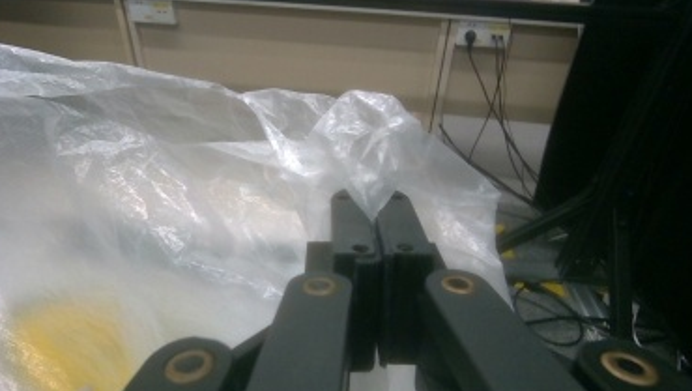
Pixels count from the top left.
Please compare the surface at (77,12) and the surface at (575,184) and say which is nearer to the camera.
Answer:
surface at (575,184)
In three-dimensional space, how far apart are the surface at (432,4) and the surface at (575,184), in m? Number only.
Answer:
0.72
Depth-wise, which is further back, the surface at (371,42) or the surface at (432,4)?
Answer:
surface at (371,42)
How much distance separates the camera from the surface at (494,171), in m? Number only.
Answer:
1.72
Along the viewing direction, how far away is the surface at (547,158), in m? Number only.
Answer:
1.29
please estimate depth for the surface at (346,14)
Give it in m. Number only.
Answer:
1.44
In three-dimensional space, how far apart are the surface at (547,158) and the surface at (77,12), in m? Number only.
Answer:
1.76
